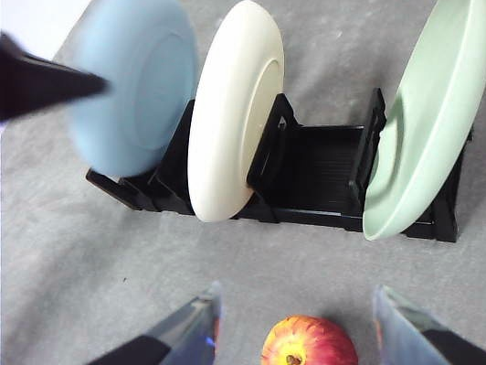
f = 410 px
If the gripper stays perfectly still, does the plate at (242, 74) have to move to the right to line up with it? Yep.
Would advancing the gripper 94 mm along its pointing direction carry the fingertips beyond the point level with the apple at (309, 356)? Nope.
If the gripper moves 300 mm straight forward, do its fingertips overshoot the position level with the plate at (242, 74)? Yep.
On the screen, to get to the apple at (309, 356), which vertical direction does the plate at (242, 74) need to take? Down.
